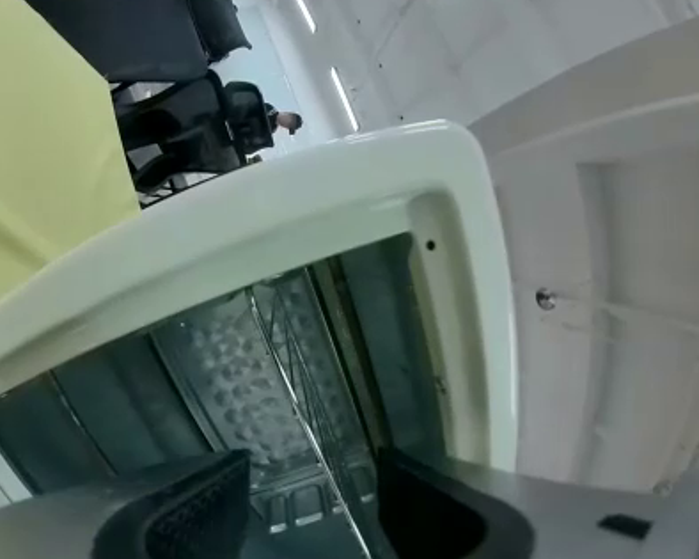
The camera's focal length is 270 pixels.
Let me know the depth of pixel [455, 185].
approx. 0.073 m
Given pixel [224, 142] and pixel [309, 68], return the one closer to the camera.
pixel [224, 142]
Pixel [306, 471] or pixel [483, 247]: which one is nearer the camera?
pixel [483, 247]
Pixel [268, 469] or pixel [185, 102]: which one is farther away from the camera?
pixel [185, 102]
